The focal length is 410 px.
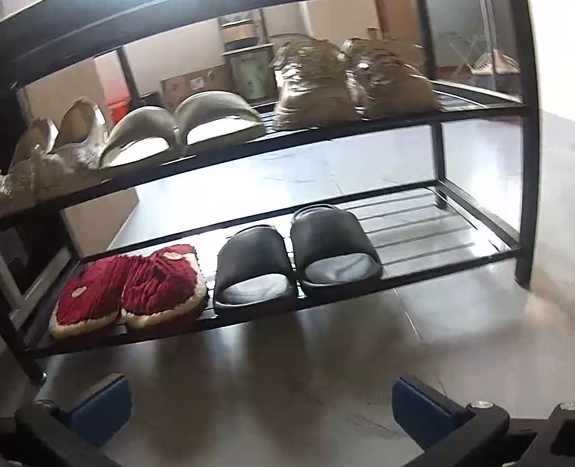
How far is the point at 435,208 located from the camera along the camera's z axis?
31.00 inches

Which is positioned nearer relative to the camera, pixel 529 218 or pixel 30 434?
pixel 30 434

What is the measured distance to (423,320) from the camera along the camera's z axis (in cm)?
51.2

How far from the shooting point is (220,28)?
2.655m

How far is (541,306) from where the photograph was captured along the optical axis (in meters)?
0.480

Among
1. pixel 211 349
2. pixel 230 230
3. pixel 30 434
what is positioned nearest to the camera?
pixel 30 434

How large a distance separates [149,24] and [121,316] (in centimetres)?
41.9

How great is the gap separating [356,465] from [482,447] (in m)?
0.330

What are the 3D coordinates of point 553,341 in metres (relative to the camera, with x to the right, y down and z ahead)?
(0.335, 0.123, 0.418)

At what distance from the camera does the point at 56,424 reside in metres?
0.069

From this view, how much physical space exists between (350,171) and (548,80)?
749mm

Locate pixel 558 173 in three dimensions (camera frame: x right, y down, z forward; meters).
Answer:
(0.687, -0.172, 0.866)

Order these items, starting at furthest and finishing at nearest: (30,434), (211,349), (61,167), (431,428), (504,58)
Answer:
(504,58) > (211,349) > (61,167) > (431,428) > (30,434)

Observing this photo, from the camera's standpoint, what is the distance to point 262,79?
2.868 meters

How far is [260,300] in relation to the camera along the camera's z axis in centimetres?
48.2

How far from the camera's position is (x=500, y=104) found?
0.445 m

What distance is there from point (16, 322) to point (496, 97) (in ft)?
2.713

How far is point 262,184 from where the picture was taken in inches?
44.90

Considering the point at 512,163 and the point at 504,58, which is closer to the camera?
the point at 512,163

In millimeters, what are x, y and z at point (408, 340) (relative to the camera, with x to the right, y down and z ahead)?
(154, 131, 484)

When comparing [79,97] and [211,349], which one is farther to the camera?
[79,97]

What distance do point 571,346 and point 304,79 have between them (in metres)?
0.457

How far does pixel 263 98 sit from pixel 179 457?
280.7 cm
